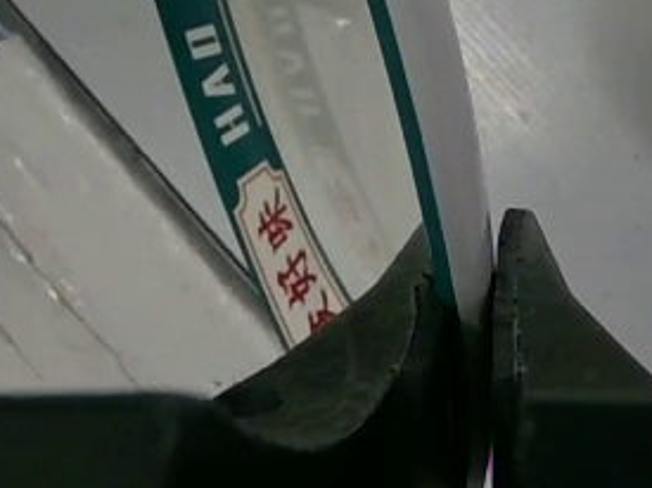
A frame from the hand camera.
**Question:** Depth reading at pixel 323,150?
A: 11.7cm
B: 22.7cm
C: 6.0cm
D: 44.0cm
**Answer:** B: 22.7cm

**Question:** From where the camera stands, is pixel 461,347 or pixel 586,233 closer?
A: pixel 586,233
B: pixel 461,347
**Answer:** B: pixel 461,347

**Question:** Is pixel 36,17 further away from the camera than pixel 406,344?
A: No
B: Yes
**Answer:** B: Yes

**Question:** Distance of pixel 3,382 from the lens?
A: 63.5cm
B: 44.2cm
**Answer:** A: 63.5cm

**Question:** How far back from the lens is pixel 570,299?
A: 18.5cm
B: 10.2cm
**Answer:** B: 10.2cm

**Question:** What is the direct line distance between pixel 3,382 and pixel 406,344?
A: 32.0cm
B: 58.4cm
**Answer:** B: 58.4cm

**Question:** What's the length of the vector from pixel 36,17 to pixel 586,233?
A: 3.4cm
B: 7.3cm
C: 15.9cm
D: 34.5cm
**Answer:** D: 34.5cm

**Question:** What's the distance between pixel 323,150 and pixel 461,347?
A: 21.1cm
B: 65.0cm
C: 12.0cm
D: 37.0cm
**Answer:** C: 12.0cm

